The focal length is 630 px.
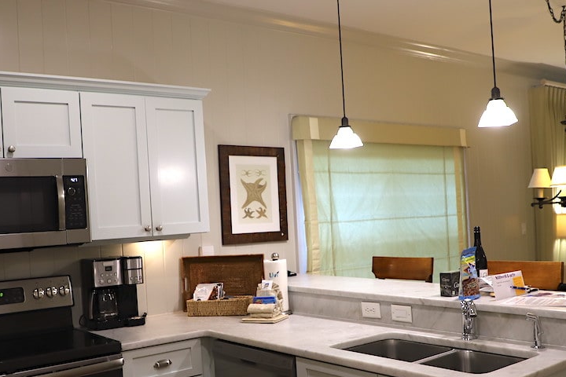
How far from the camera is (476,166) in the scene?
18.3ft

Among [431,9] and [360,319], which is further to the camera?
[431,9]

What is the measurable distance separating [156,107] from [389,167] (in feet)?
7.16

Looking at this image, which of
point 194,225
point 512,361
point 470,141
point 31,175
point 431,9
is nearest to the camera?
point 512,361

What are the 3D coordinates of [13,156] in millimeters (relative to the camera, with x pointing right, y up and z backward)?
(-1195, 140, -2797)

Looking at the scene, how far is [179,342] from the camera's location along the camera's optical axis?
2971mm

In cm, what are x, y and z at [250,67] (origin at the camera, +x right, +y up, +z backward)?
(-21, 77, -410)

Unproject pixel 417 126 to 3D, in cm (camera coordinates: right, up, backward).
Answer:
(106, 49, -506)

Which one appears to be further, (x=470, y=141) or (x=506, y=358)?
(x=470, y=141)

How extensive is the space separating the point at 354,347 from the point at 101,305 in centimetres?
133

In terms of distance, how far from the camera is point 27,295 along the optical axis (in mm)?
2997

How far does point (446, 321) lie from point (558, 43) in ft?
11.6

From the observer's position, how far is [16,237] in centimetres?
274

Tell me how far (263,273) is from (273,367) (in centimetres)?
95

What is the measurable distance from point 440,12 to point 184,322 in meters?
2.66

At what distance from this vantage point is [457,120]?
17.9ft

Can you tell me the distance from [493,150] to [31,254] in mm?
4179

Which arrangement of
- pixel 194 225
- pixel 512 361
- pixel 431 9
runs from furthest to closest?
1. pixel 431 9
2. pixel 194 225
3. pixel 512 361

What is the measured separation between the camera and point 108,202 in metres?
3.07

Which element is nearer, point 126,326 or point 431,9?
point 126,326

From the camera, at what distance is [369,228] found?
15.3 ft

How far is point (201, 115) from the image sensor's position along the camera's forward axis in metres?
3.43

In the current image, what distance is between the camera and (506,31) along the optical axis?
4.88 metres
